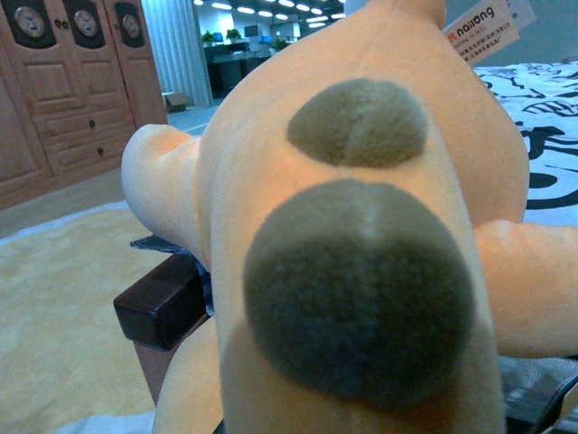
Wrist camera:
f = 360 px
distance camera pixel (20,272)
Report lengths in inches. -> The distance from the camera to pixel (20,272) is 54.0 inches.
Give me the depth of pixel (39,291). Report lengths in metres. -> Pixel (39,291) lies at roughly 1.222 metres from the camera.
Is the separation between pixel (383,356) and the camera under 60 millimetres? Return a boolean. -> False
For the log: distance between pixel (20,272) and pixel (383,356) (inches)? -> The direct distance between pixel (20,272) and pixel (383,356) works out to 65.4 inches.
